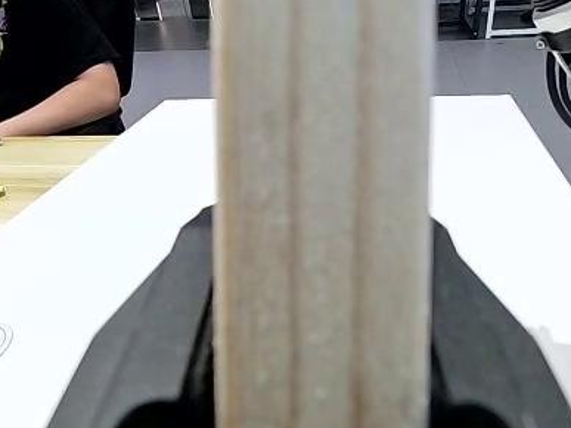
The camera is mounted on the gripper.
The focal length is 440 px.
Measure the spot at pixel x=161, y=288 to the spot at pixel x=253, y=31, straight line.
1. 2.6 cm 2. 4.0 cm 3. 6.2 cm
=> 2
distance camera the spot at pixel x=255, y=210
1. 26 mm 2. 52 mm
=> 2
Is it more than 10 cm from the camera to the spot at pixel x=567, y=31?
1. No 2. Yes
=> 2
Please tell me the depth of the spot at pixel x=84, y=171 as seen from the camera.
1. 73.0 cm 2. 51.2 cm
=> 1
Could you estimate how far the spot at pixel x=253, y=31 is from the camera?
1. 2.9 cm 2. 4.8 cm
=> 2
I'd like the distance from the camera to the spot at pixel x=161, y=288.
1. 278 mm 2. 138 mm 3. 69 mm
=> 3
